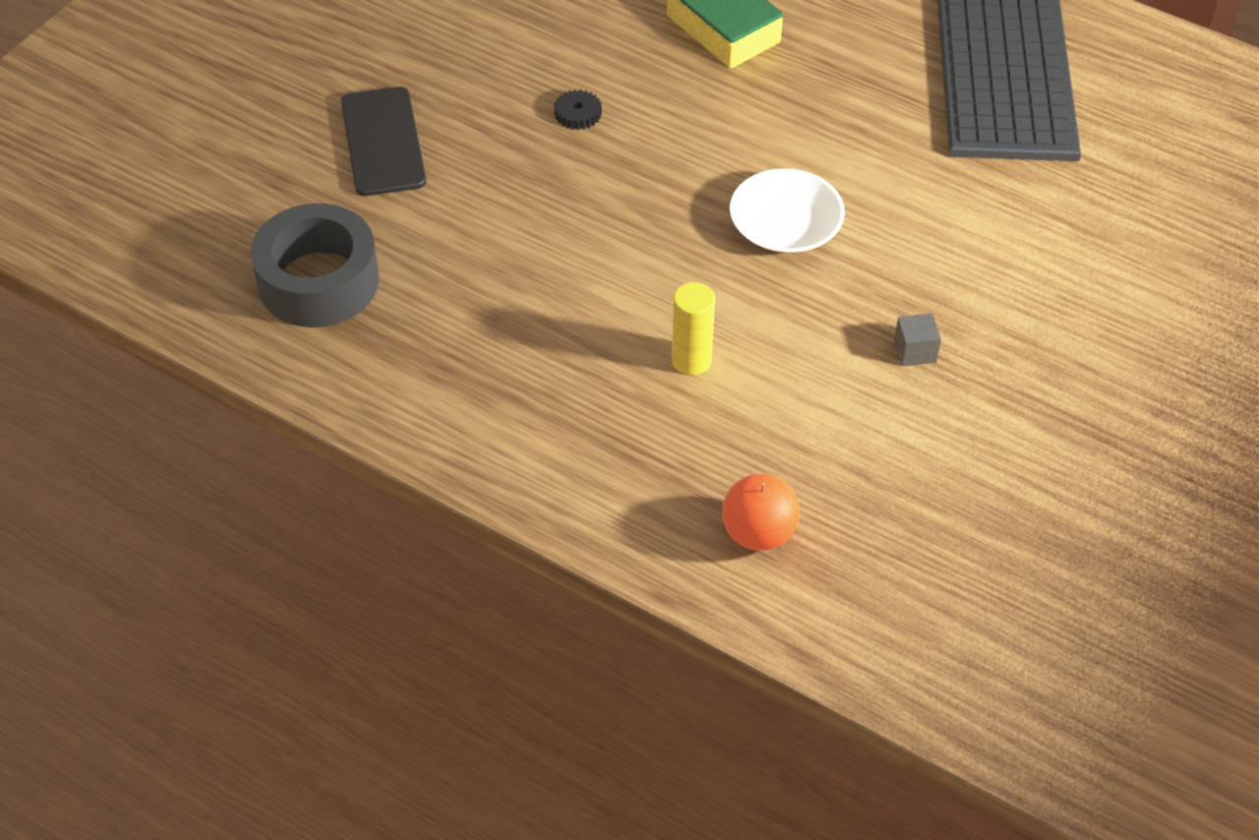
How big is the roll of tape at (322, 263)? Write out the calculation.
Physical span ≈ 11.2 cm
Edges: (256, 277), (375, 253)
Apparent span = √((375 - 256)² + (277 - 253)²) = 121 px
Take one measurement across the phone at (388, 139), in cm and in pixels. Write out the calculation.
Physical span ≈ 7.0 cm
Edges: (348, 146), (417, 135)
Apparent span = √((417 - 348)² + (146 - 135)²) = 70 px
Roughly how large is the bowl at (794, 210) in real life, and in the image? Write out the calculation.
Physical span ≈ 10.9 cm
Edges: (731, 210), (843, 210)
Apparent span = 843 - 731 = 112 px
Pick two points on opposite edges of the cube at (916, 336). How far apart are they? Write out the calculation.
Physical span ≈ 4.6 cm
Edges: (914, 314), (920, 364)
Apparent span = √((920 - 914)² + (364 - 314)²) = 50 px
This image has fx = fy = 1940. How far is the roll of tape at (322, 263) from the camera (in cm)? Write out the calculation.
Depth = focal length × physical span / apparent span = 1940 × 11.2 / 121 = 179.6 cm
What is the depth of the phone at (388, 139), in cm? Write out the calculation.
Depth = focal length × physical span / apparent span = 1940 × 7.0 / 70 = 194.0 cm
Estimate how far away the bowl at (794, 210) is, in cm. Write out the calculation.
Depth = focal length × physical span / apparent span = 1940 × 10.9 / 112 = 188.8 cm
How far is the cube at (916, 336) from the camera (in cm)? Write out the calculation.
Depth = focal length × physical span / apparent span = 1940 × 4.6 / 50 = 178.5 cm
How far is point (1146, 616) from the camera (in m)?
1.62
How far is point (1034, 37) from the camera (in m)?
2.04
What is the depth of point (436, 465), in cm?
171.4
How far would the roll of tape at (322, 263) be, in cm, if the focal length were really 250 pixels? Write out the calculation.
Depth = focal length × physical span / apparent span = 250 × 11.2 / 121 = 23.1 cm
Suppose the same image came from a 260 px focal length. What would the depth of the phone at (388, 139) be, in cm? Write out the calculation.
Depth = focal length × physical span / apparent span = 260 × 7.0 / 70 = 26.0 cm
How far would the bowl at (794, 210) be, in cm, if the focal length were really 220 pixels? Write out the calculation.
Depth = focal length × physical span / apparent span = 220 × 10.9 / 112 = 21.4 cm
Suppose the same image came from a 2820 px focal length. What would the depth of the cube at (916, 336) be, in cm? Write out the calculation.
Depth = focal length × physical span / apparent span = 2820 × 4.6 / 50 = 259.4 cm
